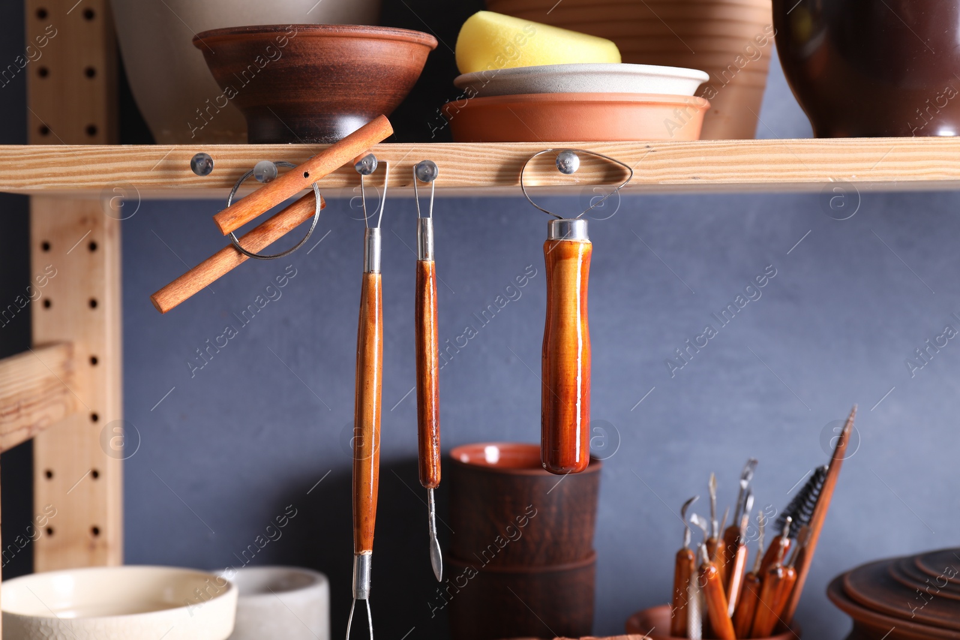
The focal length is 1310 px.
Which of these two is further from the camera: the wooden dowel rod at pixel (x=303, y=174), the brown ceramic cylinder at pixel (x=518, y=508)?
My answer is the brown ceramic cylinder.
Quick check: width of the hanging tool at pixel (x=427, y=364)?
About 1.0 centimetres across.
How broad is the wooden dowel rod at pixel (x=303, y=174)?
1.1 centimetres
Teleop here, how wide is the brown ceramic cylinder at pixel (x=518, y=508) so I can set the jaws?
Approximately 8.8 centimetres.
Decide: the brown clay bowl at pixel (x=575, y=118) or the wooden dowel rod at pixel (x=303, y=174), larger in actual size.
The brown clay bowl is the bigger object.
